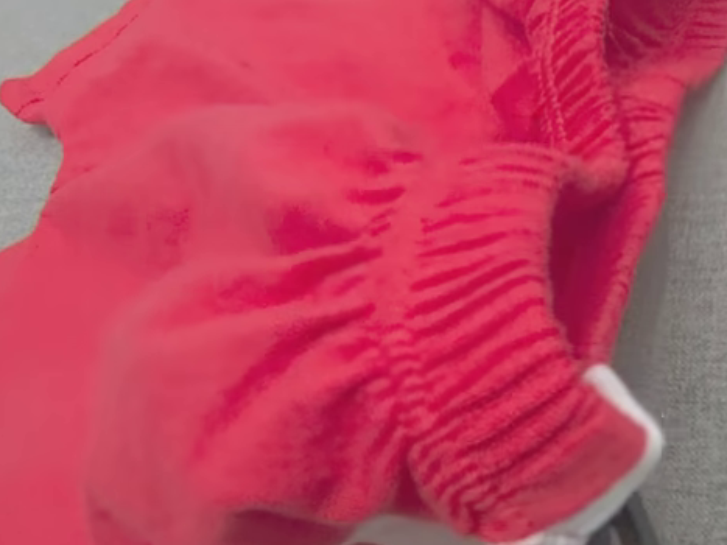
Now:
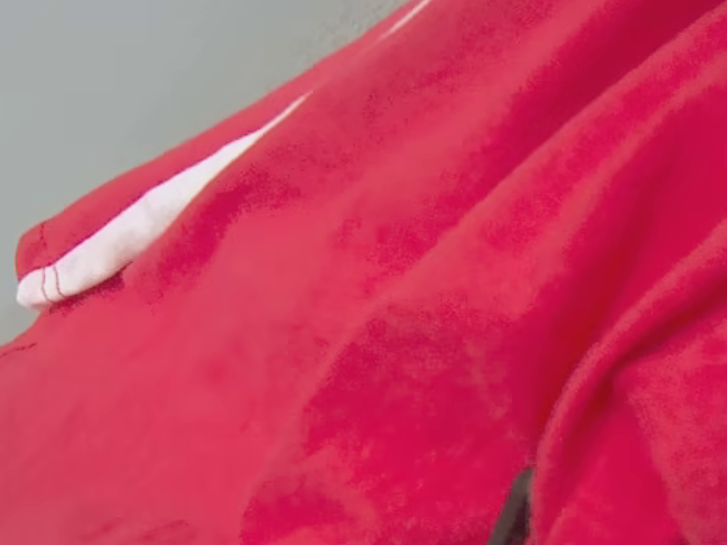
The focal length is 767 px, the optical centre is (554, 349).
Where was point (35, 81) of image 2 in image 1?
out of view
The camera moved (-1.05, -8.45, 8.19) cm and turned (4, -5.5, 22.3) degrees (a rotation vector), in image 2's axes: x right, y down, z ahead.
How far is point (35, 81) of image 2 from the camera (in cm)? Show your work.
Match in image 1: out of view, so can't triangulate
Depth by eye ≈ 58.9 cm
